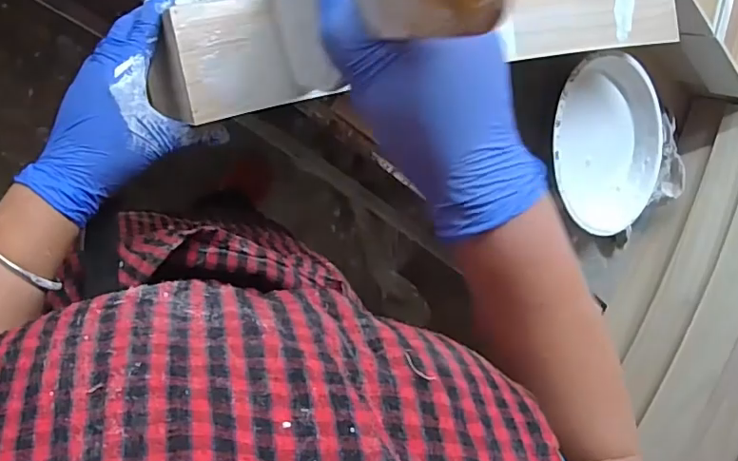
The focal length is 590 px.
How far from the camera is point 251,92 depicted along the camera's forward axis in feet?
1.16

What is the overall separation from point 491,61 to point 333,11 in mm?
76

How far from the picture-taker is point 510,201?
259 mm

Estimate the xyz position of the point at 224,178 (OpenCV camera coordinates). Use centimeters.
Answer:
(-27.9, -10.2, 111.3)

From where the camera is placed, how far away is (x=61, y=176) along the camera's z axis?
317 millimetres

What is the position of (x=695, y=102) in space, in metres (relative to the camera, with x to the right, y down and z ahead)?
(0.570, -0.223, 0.881)

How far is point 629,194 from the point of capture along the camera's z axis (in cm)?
74.6

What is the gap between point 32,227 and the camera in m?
0.30

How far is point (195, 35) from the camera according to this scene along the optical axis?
0.33m

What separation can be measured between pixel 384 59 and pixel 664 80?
0.83 m

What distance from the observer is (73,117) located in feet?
1.06

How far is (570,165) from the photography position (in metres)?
0.71

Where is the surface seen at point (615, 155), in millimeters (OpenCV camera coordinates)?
(333, -102, 735)

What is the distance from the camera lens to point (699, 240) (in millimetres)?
742
